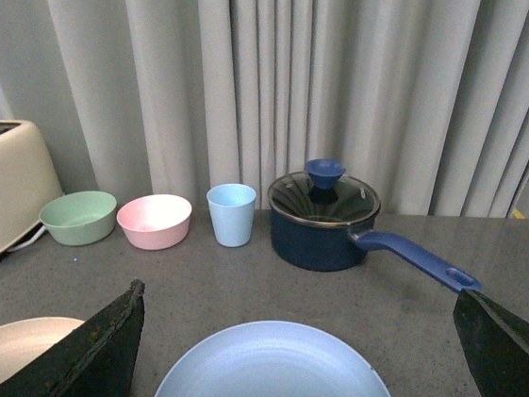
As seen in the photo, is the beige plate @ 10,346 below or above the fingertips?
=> Below
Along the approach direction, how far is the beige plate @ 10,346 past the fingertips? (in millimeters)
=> Approx. 201 millimeters
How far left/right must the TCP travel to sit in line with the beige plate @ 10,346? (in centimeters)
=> Left by 29 centimeters
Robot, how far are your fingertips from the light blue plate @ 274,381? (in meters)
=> Approx. 0.33 meters
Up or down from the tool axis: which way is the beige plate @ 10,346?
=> Down
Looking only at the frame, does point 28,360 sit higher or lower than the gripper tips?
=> Lower
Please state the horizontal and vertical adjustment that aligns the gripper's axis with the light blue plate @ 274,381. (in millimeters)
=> Right by 1 millimeter, down by 276 millimeters
